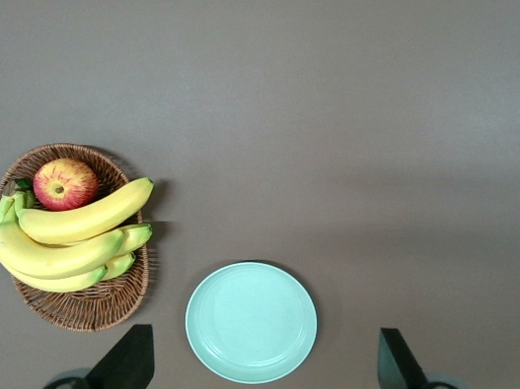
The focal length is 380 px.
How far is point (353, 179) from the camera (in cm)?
56.4
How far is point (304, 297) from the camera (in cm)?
57.8
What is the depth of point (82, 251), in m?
0.482
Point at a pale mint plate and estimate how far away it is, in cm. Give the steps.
Position in the image: (252, 314)
Edge pixels: (185, 323), (316, 323)
Size in pixels = 316 - 185 = 131 px
Actual size: about 19.9 cm
Depth = focal length * actual size / size in pixels = 380 * 19.9 / 131 = 57.7 cm
